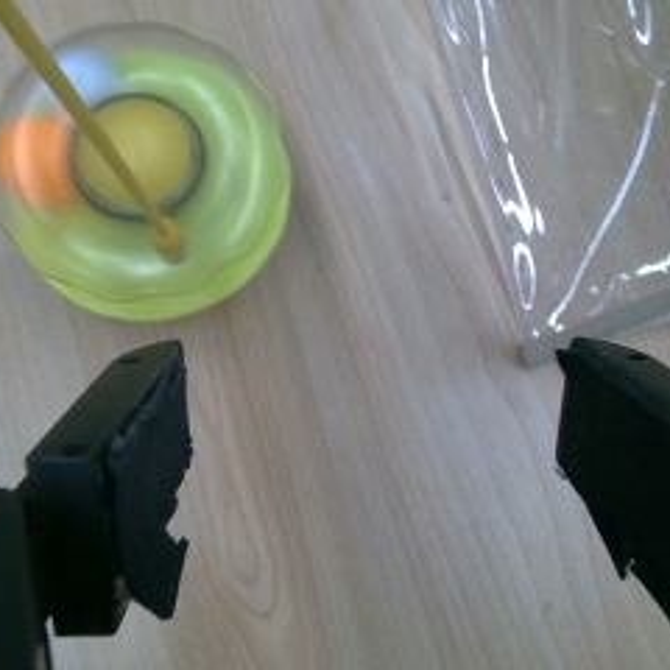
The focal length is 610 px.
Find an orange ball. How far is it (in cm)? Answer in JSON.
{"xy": [29, 152], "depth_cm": 17.0}
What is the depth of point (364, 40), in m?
0.245
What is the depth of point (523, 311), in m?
0.246
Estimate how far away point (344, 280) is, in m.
0.234
